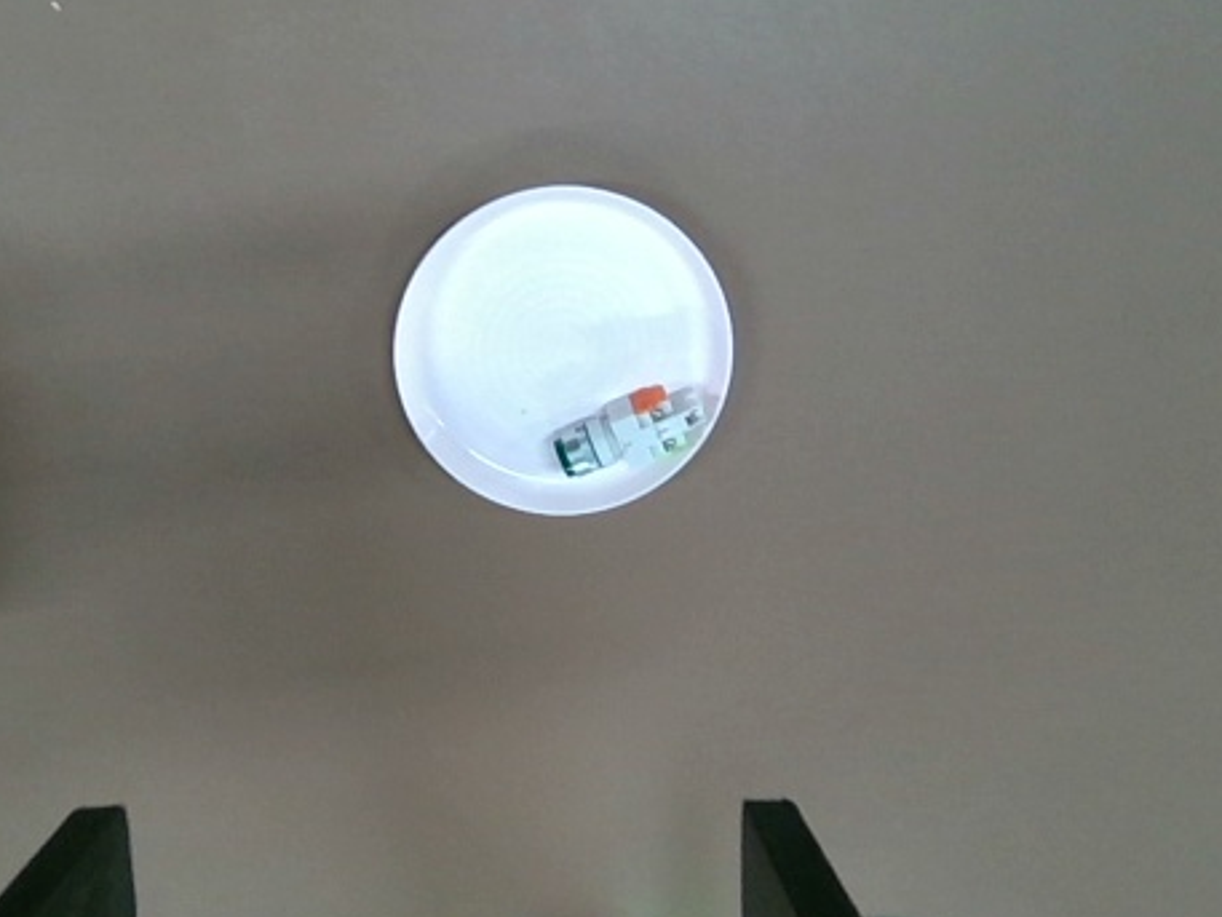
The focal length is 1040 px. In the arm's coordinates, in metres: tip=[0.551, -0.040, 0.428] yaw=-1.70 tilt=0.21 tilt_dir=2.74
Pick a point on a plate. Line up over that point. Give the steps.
Plate: at (562, 300)
Spot straight below the gripper: (522, 307)
Error right in the picture ≈ 0.022 m
Error up in the picture ≈ 0.004 m
Picture right, in the arm's axes = (cos(yaw), sin(yaw)) = (cos(-1.70), sin(-1.70)) = (-0.129, -0.992)
Picture up, in the arm's axes = (-sin(yaw), cos(yaw)) = (0.992, -0.129)
Move = error right × picture right + error up × picture up = 0.022 × (-0.129, -0.992) + 0.004 × (0.992, -0.129) = (0.001, -0.022) m
New position = tip + move = (0.551, -0.040) + (0.001, -0.022) = (0.552, -0.062) m
Distance to move = √(0.001² + (-0.022)²) = 0.022 m
Lined up to begin with (within 0.02 m)? 0.022 ≥ 0.02, so no
